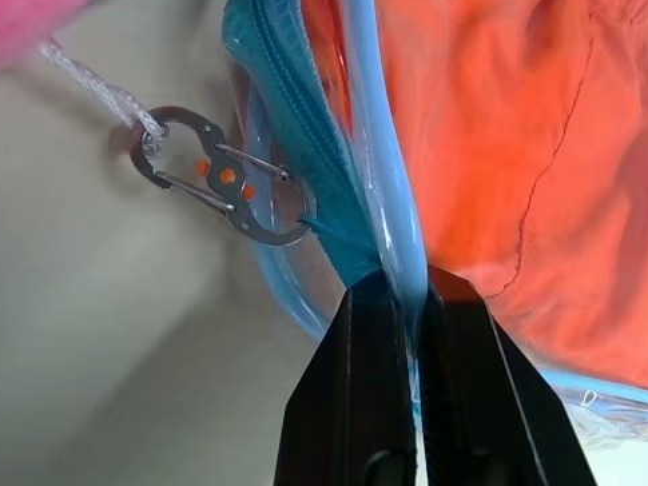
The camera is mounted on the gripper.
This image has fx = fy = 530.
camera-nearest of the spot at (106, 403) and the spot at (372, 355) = the spot at (372, 355)
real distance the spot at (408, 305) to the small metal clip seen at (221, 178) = 4.2 cm
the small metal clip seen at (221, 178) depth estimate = 9.8 cm
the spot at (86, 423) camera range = 9.1 cm
